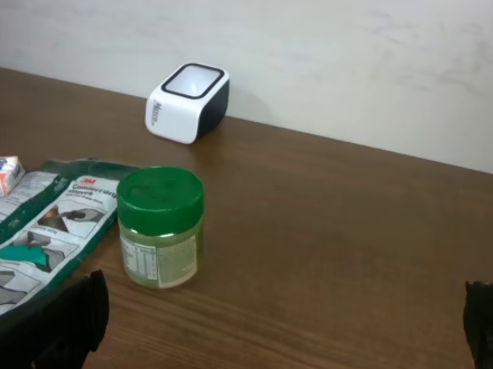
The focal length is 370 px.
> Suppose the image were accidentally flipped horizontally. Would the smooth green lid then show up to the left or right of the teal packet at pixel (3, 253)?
Left
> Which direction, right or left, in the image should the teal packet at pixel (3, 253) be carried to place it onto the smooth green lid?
Right
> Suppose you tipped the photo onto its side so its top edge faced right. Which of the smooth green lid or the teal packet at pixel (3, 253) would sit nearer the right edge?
The smooth green lid
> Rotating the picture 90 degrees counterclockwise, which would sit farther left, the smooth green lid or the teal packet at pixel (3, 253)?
The smooth green lid
